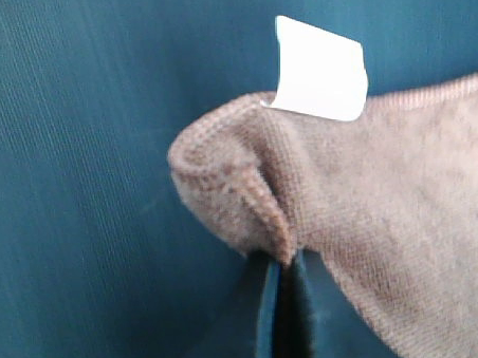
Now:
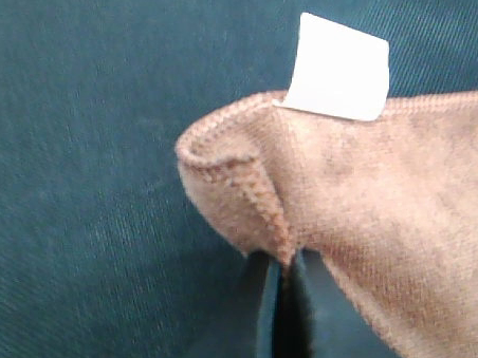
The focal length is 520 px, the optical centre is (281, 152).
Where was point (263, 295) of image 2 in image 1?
on the gripper
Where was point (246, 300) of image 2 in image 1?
on the gripper
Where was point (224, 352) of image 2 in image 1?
on the gripper
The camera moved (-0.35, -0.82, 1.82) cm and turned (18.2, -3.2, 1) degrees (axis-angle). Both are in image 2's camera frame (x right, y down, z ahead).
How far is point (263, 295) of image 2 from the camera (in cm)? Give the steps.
Match in image 1: it moves with the camera, so can't triangulate
Depth by eye ≈ 9.5 cm
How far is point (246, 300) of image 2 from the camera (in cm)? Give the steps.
Match in image 1: it moves with the camera, so can't triangulate
Depth by eye ≈ 9.3 cm
